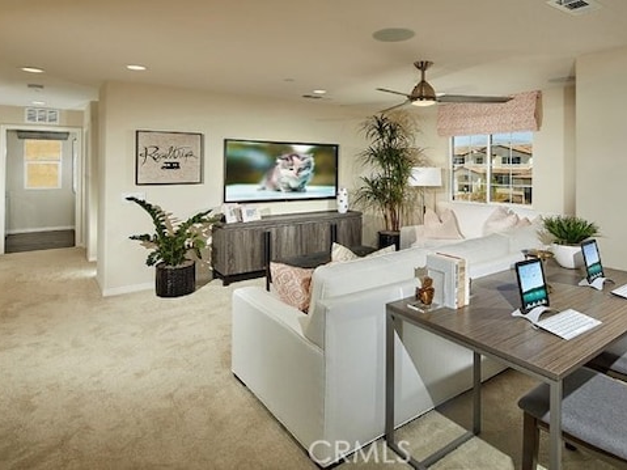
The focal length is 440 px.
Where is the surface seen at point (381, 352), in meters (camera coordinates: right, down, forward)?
(0.34, 0.58, 2.13)

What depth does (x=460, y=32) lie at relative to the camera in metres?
2.91

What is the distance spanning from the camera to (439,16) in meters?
2.63

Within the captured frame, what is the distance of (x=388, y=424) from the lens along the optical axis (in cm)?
213

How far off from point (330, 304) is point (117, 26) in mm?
2435

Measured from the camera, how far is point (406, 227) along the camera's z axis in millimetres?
6514

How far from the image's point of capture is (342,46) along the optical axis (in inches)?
131

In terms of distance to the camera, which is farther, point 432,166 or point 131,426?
point 432,166

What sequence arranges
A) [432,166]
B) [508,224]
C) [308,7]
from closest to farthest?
[308,7]
[508,224]
[432,166]

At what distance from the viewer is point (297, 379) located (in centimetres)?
218

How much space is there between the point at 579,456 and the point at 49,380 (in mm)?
3183

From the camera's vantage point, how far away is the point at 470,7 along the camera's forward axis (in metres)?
2.47

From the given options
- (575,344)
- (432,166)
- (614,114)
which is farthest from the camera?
(432,166)

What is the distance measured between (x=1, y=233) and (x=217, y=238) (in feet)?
14.1

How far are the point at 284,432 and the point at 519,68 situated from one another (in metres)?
3.67

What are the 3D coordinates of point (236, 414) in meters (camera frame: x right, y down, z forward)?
(-0.44, 1.02, 2.52)

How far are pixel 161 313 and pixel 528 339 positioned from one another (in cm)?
357

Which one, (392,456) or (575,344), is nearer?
(575,344)

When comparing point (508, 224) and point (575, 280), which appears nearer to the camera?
point (575, 280)

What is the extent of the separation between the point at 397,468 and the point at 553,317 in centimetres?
100

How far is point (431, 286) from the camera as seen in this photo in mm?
1995

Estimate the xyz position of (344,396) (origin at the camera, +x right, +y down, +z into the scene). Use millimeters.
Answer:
(151, 756, 2039)

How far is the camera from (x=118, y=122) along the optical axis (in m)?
4.90
